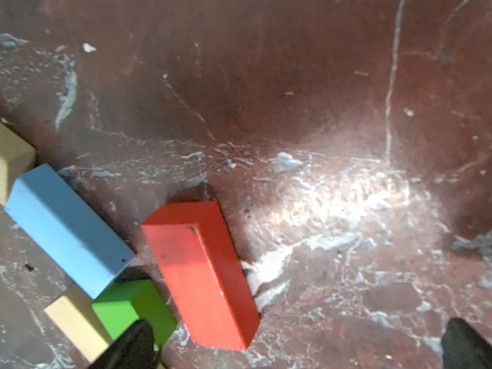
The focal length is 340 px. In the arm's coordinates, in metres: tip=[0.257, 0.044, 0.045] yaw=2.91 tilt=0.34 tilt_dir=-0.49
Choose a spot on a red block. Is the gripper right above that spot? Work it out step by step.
Red block: pixel (201, 274)
Spot straight below the gripper: (331, 247)
Gap right in the image ≈ -0.048 m
Gap up in the image ≈ -0.014 m
Image right, in the arm's axes = (cos(yaw), sin(yaw)) = (cos(2.91), sin(2.91)) = (-0.973, 0.230)
Image up, in the arm's axes = (-sin(yaw), cos(yaw)) = (-0.230, -0.973)
Move = gap right * image right + gap up * image up = -0.048 * (-0.973, 0.230) + (-0.014) * (-0.230, -0.973) = (0.050, 0.003) m
New position = tip + move = (0.257, 0.044) + (0.050, 0.003) = (0.307, 0.047) m
Length of the move = sqrt(0.050^2 + 0.003^2) = 0.050 m
Lined up (within 0.02 m)? 0.050 >= 0.02, so no
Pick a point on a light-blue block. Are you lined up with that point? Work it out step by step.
Light-blue block: pixel (70, 228)
Spot straight below the gripper: (331, 247)
Gap right in the image ≈ -0.119 m
Gap up in the image ≈ -0.012 m (measured parallel to the ground, though from here the point appears above the landing spot)
Image right, in the arm's axes = (cos(yaw), sin(yaw)) = (cos(2.91), sin(2.91)) = (-0.973, 0.230)
Image up, in the arm's axes = (-sin(yaw), cos(yaw)) = (-0.230, -0.973)
Move = gap right * image right + gap up * image up = -0.119 * (-0.973, 0.230) + (-0.012) * (-0.230, -0.973) = (0.119, -0.016) m
New position = tip + move = (0.257, 0.044) + (0.119, -0.016) = (0.376, 0.028) m
Length of the move = sqrt(0.119^2 + (-0.016)^2) = 0.120 m
Lined up (within 0.02 m)? 0.120 >= 0.02, so no
